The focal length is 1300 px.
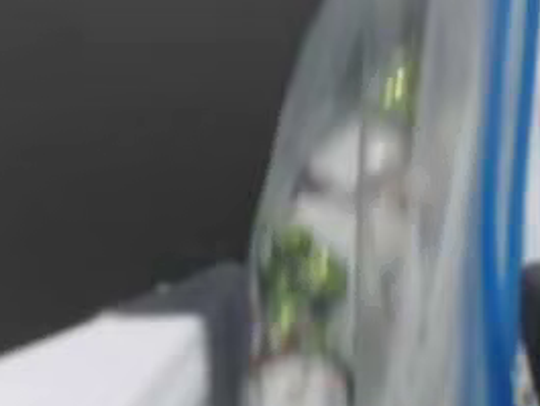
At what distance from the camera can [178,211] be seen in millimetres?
362

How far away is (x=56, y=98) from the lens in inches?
15.26

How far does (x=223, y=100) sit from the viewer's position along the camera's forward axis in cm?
38.1

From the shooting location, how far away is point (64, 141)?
37.9cm

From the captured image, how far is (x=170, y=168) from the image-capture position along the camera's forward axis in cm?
37.0

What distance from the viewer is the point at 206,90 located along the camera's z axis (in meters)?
0.384

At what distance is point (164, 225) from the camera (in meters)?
0.359

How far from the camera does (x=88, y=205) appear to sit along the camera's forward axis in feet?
1.200

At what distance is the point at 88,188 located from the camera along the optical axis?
1.211 ft
